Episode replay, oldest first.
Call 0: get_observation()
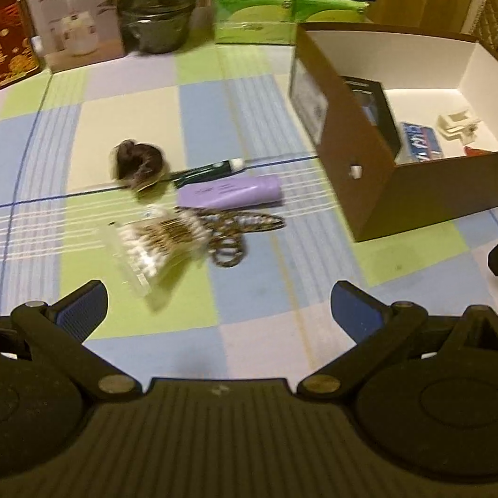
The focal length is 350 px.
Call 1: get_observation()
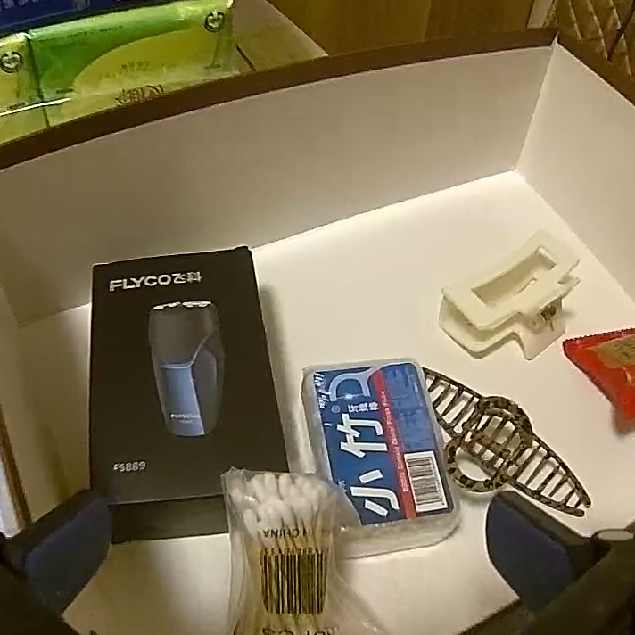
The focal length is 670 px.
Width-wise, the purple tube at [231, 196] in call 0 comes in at 4 cm.
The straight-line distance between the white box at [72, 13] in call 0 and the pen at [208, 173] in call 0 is 34 cm.
